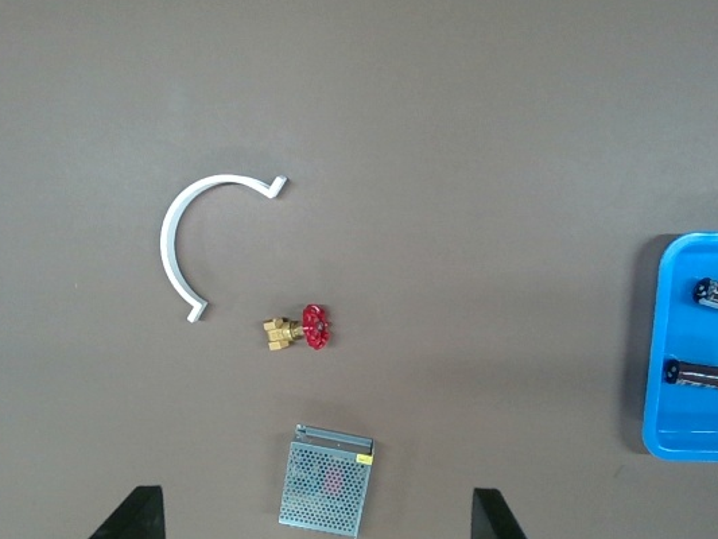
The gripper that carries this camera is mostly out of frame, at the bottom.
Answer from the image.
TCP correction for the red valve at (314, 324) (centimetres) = left: 3.1, up: 2.0
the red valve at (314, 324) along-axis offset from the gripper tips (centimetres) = 42.4
